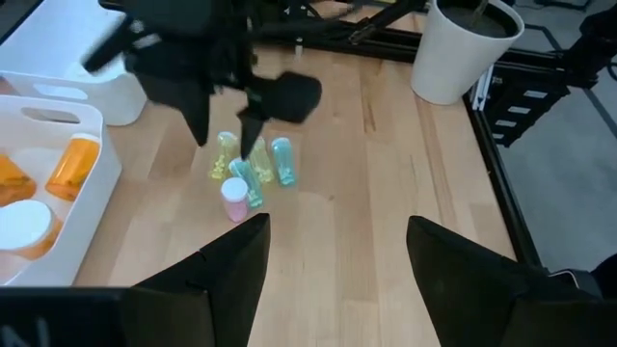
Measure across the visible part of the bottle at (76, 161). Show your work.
True size ~ 7.4 cm
Edges: (58, 197), (91, 135)
Apparent size = sqrt((91 - 58)**2 + (197 - 135)**2) = 70 px
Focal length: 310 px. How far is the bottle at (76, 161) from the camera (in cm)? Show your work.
Depth = focal length * true size / apparent size = 310 * 7.4 / 70 = 32.8 cm
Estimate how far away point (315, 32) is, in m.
0.55
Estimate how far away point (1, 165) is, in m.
0.31
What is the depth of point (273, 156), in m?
0.43
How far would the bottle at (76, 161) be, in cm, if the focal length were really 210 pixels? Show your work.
Depth = focal length * true size / apparent size = 210 * 7.4 / 70 = 22.2 cm
